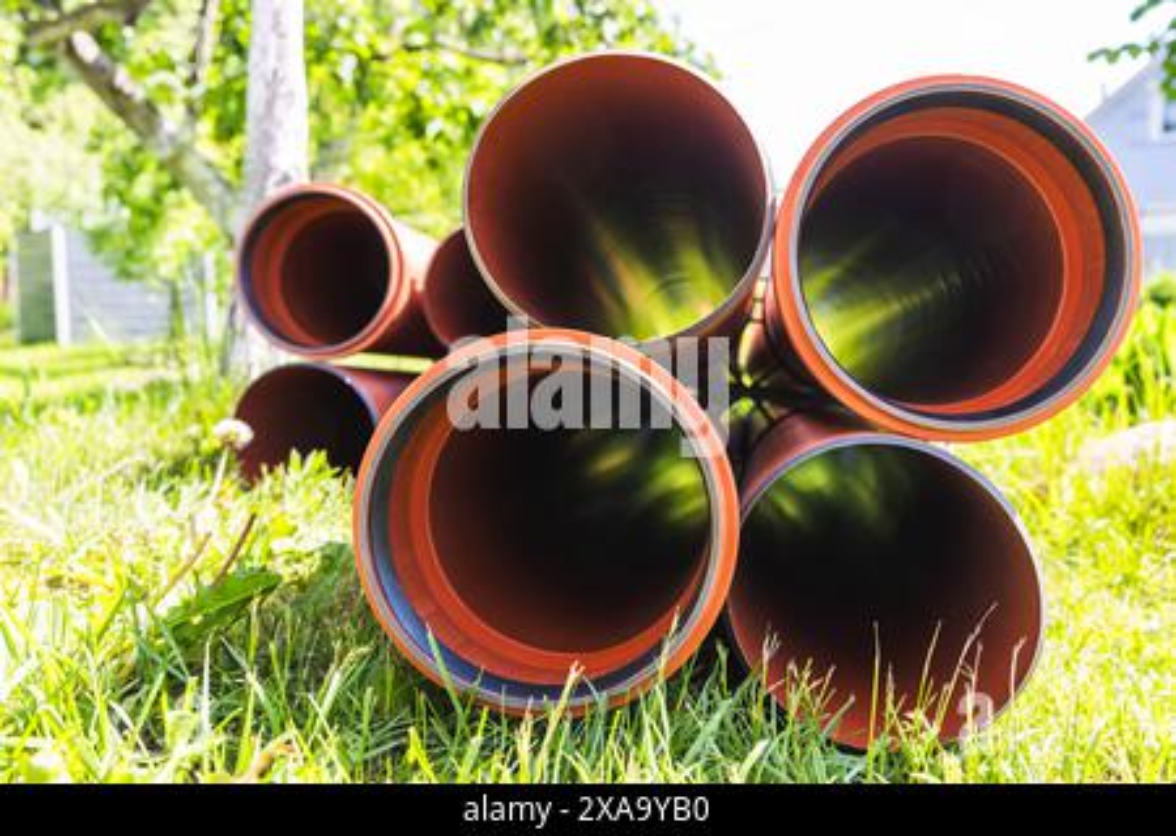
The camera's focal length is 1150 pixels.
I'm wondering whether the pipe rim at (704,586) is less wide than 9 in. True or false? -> true
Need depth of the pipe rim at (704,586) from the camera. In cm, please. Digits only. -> 52.9
